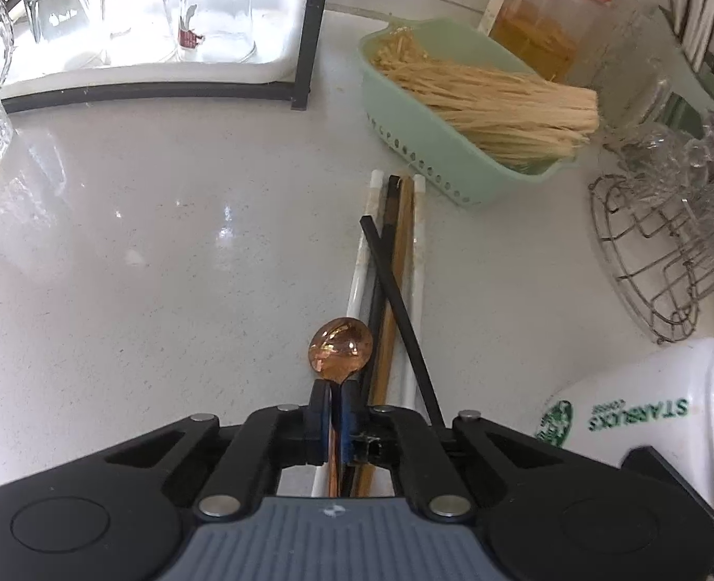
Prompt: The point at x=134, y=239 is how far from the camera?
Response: The depth is 7.4 inches.

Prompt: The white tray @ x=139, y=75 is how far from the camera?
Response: The depth is 8.4 inches.

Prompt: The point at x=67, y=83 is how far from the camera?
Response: The depth is 7.9 inches.

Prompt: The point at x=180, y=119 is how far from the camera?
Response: The depth is 8.9 inches.

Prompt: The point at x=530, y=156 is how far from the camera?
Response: The depth is 8.1 inches.

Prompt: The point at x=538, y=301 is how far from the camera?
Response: The depth is 9.2 inches.

